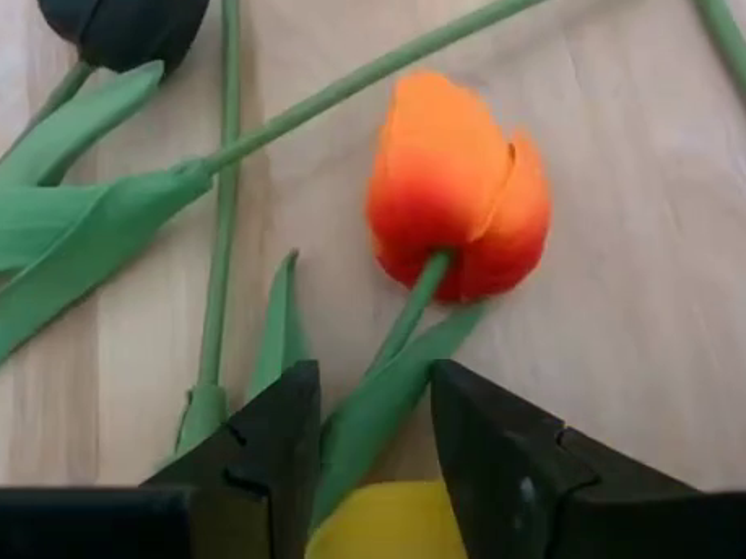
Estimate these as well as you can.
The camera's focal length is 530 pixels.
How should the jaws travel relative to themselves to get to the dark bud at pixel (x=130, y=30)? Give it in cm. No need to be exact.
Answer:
Left: 6 cm, up: 7 cm, forward: 5 cm
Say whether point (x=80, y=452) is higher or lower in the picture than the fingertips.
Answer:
Lower
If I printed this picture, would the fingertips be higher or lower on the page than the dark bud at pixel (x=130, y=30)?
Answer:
Lower
